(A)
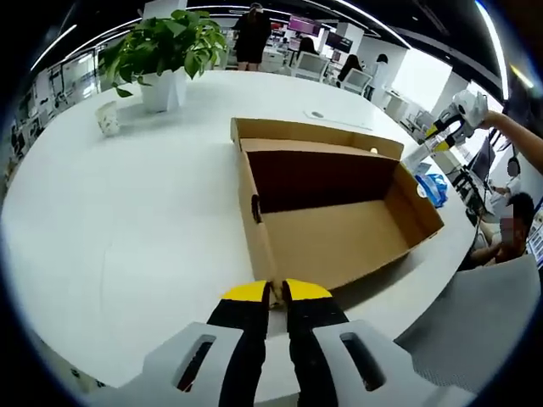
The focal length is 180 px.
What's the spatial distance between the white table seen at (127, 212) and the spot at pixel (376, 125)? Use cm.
87.1 centimetres
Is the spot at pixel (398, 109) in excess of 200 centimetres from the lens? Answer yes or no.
yes
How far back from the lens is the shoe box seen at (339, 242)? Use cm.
24.4 centimetres
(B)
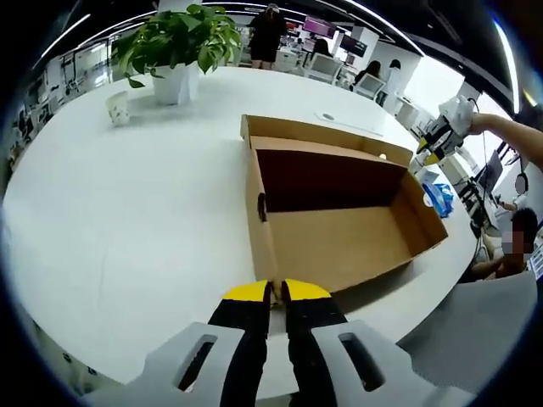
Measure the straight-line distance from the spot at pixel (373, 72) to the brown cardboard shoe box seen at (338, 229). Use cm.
309.1 centimetres
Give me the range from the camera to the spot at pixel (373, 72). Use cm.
199.8 centimetres
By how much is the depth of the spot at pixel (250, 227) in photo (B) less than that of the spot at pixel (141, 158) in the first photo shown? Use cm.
6.1 centimetres
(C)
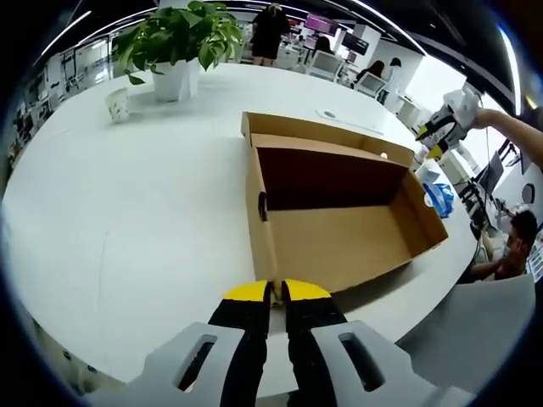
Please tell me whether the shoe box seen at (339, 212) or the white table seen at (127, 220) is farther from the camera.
the shoe box
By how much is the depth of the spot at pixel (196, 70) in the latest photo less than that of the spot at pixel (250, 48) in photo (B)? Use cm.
153.3 centimetres
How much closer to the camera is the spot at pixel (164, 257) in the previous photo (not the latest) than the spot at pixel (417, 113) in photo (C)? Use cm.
305.5 centimetres
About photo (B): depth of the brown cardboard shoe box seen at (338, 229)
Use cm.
25.5 centimetres
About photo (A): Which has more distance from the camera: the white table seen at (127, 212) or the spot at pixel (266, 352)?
the white table seen at (127, 212)
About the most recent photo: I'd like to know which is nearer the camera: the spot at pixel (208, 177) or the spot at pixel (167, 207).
the spot at pixel (167, 207)
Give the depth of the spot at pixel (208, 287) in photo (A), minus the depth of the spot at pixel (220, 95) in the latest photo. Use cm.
-27.4 centimetres
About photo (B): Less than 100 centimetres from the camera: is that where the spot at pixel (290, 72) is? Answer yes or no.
no
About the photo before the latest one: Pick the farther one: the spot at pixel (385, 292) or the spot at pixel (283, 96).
the spot at pixel (283, 96)
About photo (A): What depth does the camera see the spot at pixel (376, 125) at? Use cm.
65.2 centimetres
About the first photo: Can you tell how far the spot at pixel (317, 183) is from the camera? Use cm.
25.5 centimetres
